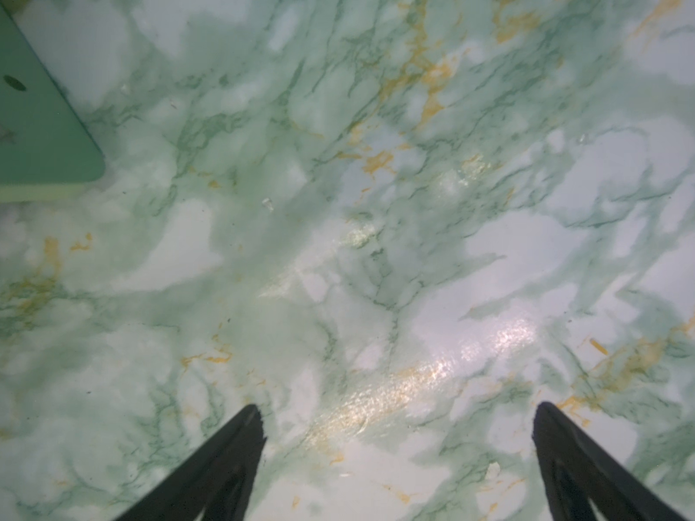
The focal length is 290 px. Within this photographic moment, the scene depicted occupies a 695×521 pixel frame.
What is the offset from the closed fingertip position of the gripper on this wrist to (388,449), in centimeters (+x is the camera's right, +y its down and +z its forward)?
(0.8, 4.5, 6.0)

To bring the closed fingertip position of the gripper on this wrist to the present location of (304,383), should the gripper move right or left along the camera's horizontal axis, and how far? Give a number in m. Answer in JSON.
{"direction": "left", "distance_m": 0.035}

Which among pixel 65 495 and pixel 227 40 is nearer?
pixel 227 40

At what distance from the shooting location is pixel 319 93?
0.121 meters

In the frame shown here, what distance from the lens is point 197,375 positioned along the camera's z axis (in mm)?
167

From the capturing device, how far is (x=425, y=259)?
5.02 inches

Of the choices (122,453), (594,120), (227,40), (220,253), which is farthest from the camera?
(122,453)

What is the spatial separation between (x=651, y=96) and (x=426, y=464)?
0.188 m

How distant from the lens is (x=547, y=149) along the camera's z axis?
106 mm

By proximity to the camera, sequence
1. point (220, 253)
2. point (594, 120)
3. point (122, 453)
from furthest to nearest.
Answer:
point (122, 453)
point (220, 253)
point (594, 120)

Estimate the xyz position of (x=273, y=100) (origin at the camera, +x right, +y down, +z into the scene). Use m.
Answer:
(-0.030, -0.062, 0.126)

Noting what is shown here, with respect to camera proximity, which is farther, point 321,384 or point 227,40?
point 321,384

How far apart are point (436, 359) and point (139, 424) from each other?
0.166m

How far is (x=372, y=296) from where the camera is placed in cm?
13.7

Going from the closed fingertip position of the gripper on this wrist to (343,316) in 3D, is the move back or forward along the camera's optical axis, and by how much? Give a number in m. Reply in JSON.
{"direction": "forward", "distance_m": 0.048}

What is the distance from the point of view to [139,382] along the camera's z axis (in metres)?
0.175

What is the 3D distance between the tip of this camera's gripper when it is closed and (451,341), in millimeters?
54

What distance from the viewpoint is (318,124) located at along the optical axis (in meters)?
0.124

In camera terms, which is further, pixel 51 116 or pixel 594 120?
pixel 51 116

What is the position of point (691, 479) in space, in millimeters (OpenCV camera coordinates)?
(175, 107, 124)

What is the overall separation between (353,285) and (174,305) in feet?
0.296

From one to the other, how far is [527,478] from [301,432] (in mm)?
121

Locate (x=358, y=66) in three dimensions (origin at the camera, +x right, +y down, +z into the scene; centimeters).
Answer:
(0.5, -7.3, 11.6)

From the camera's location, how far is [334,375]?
0.151 m

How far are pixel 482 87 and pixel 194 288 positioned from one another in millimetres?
155

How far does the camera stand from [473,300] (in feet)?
0.417

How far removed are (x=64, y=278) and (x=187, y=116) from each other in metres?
0.101
